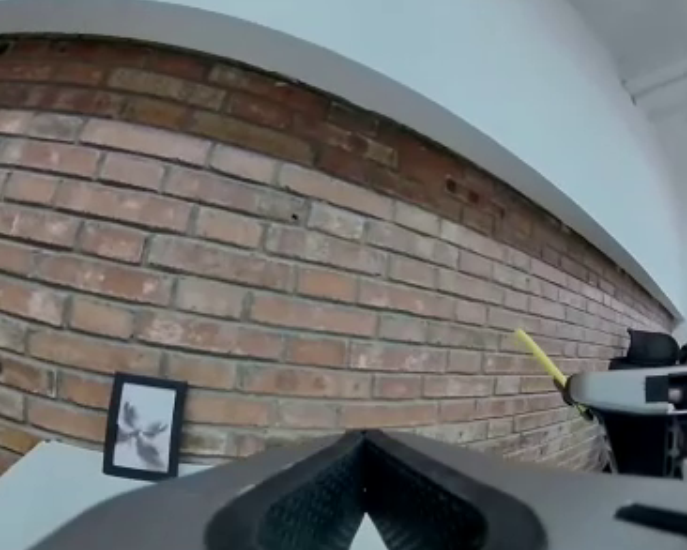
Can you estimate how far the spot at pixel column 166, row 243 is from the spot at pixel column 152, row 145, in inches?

About 6.7 inches, straight-line.

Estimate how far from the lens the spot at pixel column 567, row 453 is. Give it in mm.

790 millimetres from the camera.

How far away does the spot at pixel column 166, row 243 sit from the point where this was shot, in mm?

The camera is 405 millimetres from the spot at pixel column 166, row 243.

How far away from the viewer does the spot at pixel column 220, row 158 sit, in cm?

About 44.5 centimetres from the camera.

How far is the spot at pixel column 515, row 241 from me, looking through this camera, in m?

Depth: 0.707 metres.

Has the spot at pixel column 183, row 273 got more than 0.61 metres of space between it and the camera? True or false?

False

